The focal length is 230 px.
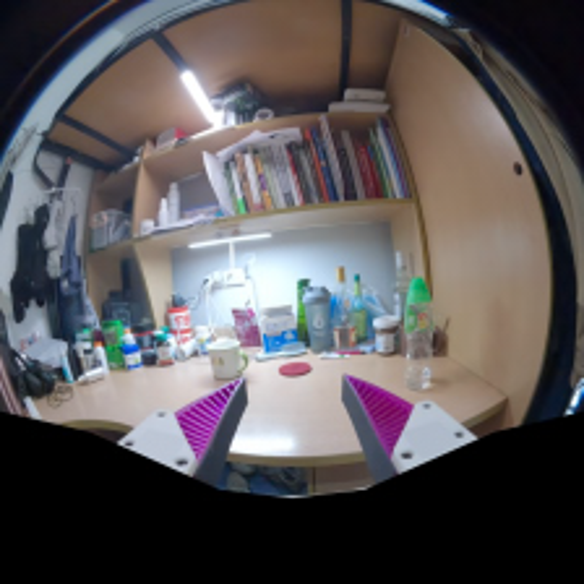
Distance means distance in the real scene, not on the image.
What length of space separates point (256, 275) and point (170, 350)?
520mm

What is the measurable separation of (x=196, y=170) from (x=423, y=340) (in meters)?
1.062

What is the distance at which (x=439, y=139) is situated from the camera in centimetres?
37.8

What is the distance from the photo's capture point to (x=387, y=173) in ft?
2.072

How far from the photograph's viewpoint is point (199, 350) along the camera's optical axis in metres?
0.769

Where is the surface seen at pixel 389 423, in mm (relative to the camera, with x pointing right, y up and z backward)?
(46, -63, -87)

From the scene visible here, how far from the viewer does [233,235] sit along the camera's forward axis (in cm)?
73.3

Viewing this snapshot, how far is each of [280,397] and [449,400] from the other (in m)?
0.353

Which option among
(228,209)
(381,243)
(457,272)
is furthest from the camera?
(381,243)

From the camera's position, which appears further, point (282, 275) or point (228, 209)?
point (282, 275)

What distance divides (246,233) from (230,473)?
1.167 metres

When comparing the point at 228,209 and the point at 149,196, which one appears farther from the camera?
the point at 149,196

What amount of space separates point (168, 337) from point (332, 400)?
2.050 ft

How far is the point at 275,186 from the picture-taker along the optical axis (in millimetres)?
679

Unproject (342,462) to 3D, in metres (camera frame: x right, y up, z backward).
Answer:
(0.072, -0.246, -0.250)

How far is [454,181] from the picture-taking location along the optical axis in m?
0.384

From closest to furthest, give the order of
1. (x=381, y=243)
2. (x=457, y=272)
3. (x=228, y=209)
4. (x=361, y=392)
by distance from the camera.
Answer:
(x=361, y=392)
(x=457, y=272)
(x=228, y=209)
(x=381, y=243)

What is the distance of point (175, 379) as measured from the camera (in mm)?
560

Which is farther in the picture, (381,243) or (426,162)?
(381,243)

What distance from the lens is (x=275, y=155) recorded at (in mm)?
672

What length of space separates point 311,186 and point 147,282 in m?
0.704

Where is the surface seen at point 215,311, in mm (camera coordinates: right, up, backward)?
(-373, -99, -1059)

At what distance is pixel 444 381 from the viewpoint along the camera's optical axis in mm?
385
